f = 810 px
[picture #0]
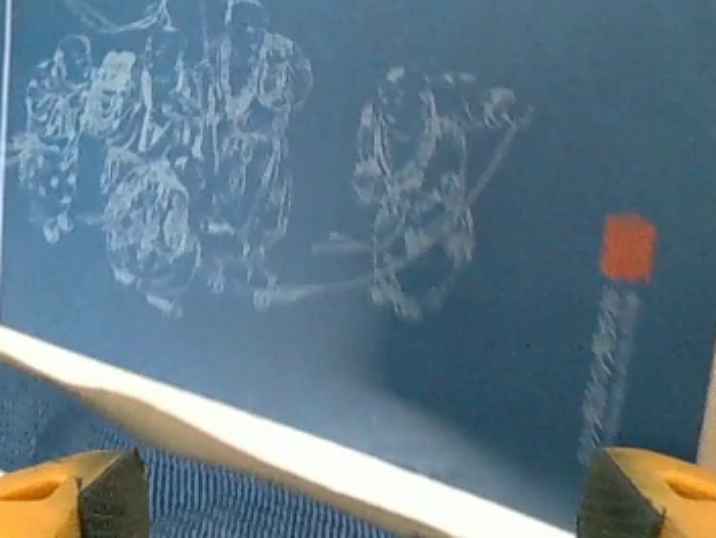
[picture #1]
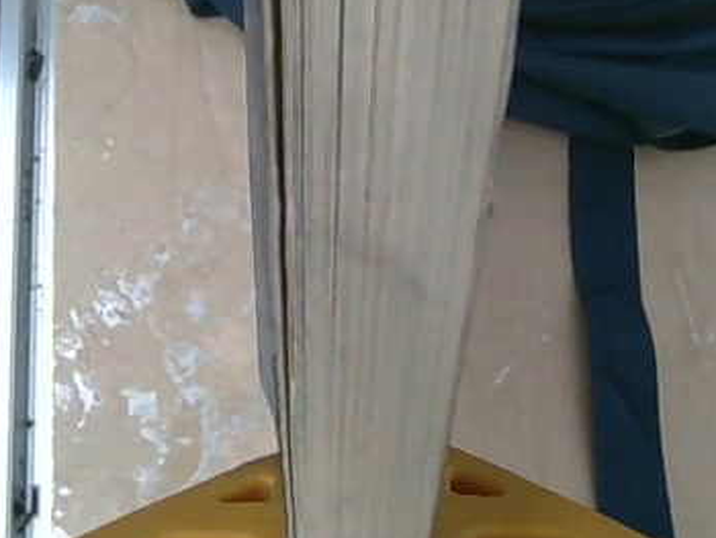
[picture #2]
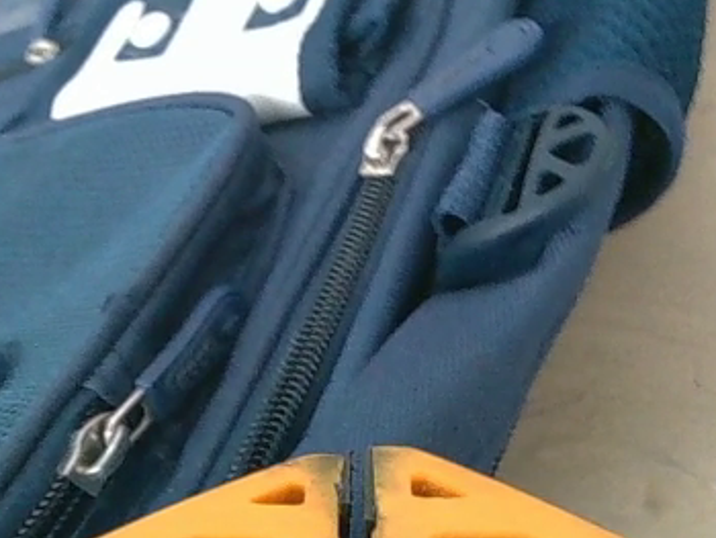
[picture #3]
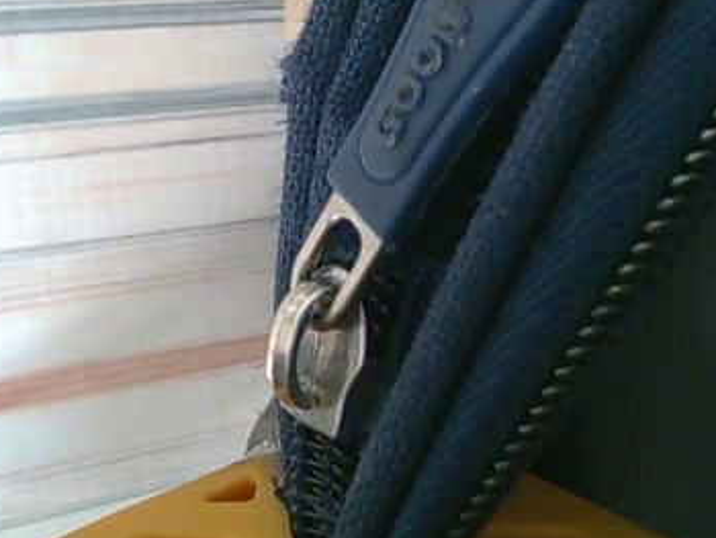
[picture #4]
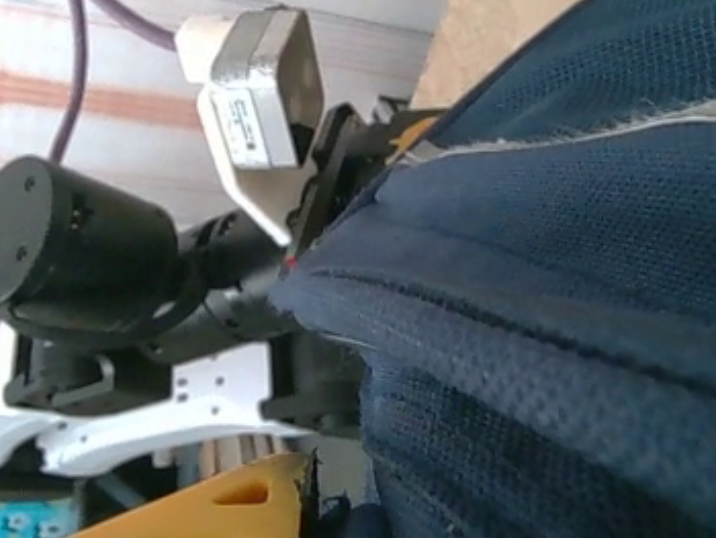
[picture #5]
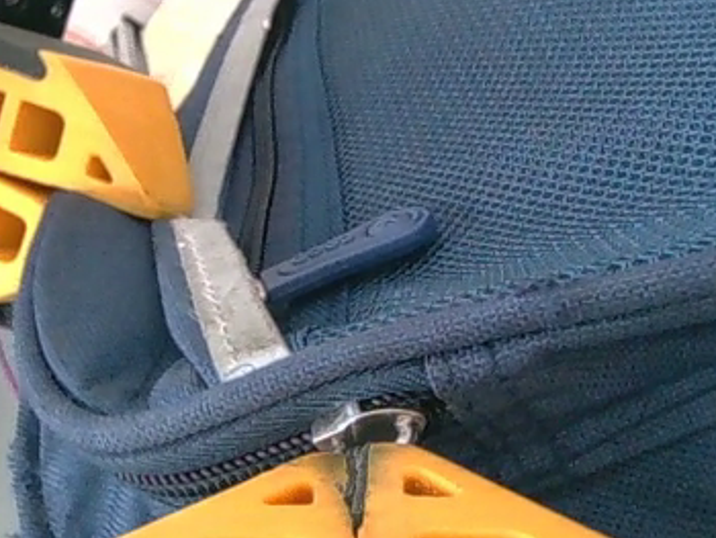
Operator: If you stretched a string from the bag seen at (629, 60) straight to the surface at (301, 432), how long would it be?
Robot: About 8.2 centimeters.
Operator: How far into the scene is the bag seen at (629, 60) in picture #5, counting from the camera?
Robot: About 13.1 centimeters.
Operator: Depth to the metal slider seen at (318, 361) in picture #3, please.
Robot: About 7.2 centimeters.
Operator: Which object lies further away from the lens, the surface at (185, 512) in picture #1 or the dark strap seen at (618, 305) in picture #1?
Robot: The dark strap seen at (618, 305) in picture #1.
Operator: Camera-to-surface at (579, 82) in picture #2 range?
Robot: About 16.0 centimeters.
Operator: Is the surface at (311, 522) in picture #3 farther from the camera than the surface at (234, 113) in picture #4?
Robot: Nope.
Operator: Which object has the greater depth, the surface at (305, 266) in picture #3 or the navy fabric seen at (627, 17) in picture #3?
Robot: The surface at (305, 266) in picture #3.
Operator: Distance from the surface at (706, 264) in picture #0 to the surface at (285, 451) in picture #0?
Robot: About 7.3 centimeters.
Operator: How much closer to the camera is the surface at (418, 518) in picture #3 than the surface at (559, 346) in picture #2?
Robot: 15.2 centimeters.
